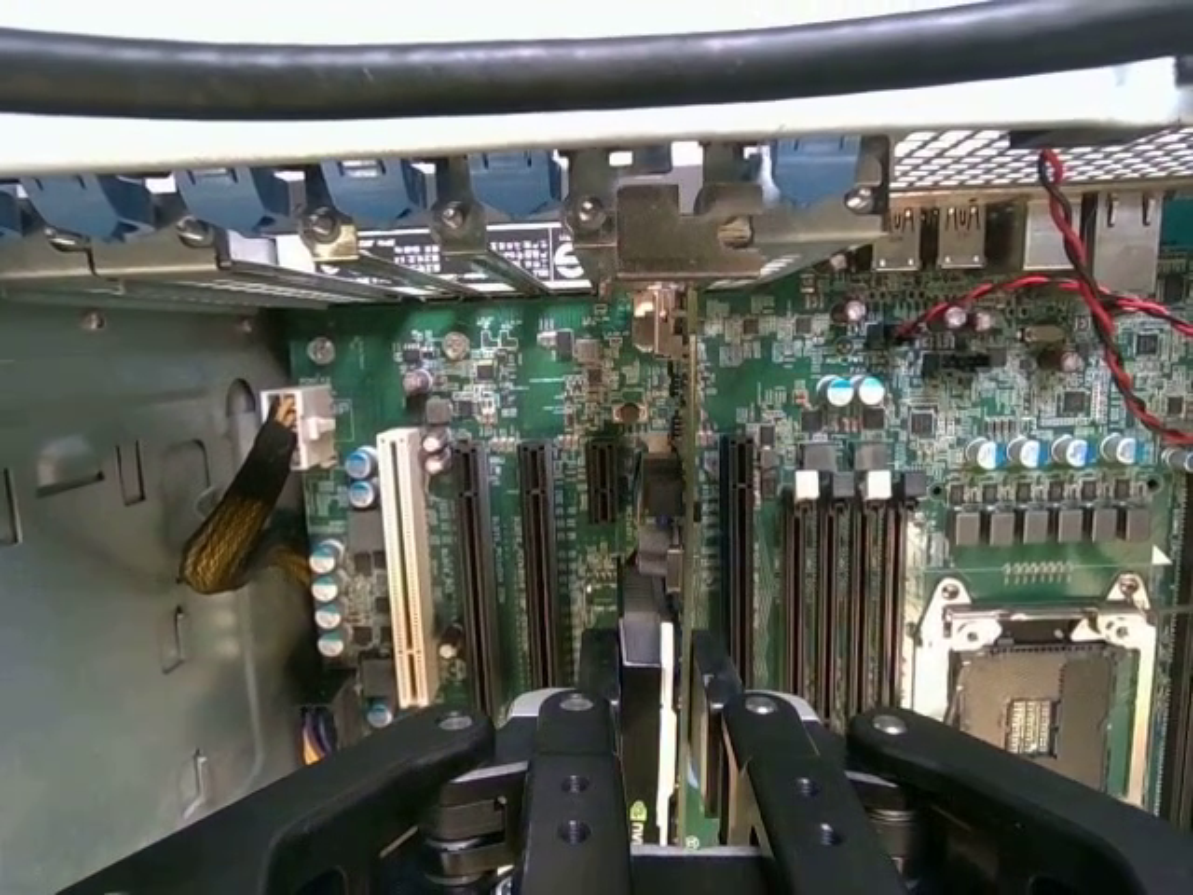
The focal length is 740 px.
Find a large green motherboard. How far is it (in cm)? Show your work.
Pixel: (925, 508)
Endpoints: (337, 433), (1178, 556)
Size in the image = √((1178 − 337)² + (556 − 433)²) = 850 px
Actual size ≈ 26.5 cm
Depth = focal length × actual size / size in the image = 740 × 26.5 / 850 = 23.1 cm
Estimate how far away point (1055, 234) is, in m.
0.186
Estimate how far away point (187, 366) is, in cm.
18.5
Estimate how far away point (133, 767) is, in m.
0.161
